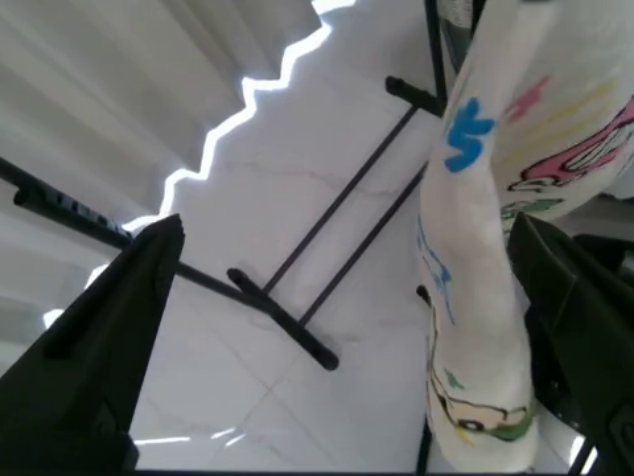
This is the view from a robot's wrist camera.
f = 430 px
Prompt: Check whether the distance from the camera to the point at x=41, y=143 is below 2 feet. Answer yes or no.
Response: No.

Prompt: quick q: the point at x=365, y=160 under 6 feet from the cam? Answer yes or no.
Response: Yes.

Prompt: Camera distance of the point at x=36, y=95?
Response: 3.1 feet.

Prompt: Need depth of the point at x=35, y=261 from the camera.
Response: 3.8 feet.

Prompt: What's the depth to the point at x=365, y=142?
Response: 4.0 feet.

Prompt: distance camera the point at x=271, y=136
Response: 4.3 feet.

